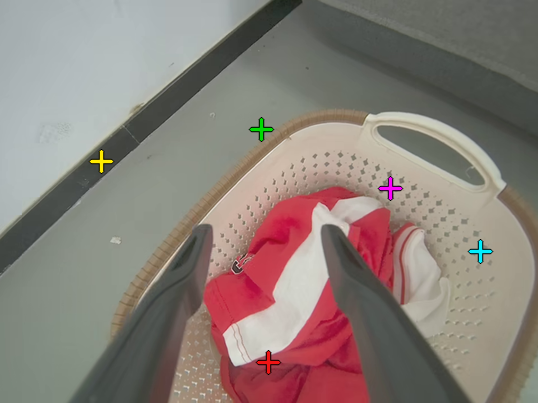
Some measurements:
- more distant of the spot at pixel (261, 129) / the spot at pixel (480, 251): the spot at pixel (261, 129)
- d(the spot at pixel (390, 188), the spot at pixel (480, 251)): 8.8 centimetres
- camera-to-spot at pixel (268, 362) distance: 25.1 centimetres
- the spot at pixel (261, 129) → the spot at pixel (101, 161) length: 26.8 centimetres
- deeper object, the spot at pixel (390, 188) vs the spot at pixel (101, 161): the spot at pixel (101, 161)
